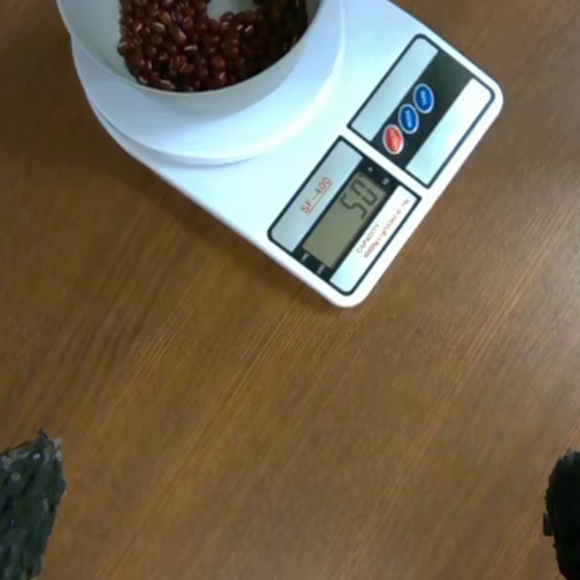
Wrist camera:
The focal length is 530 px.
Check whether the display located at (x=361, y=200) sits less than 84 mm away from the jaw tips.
No

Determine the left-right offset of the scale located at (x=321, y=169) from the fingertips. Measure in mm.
Compared with the fingertips, the scale located at (x=321, y=169) sits off to the side by 4 mm right.

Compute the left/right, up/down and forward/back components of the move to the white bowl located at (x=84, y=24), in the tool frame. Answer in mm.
In the gripper's own frame, the offset from the fingertips to the white bowl located at (x=84, y=24) is 103 mm left, 77 mm up and 193 mm forward.

